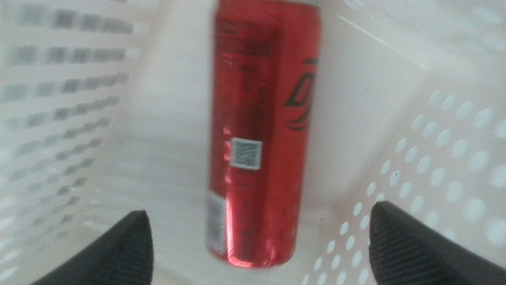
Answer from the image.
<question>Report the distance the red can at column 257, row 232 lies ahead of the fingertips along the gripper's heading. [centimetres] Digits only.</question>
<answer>7.0</answer>
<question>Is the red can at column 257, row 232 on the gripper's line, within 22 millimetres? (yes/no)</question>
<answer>No.</answer>
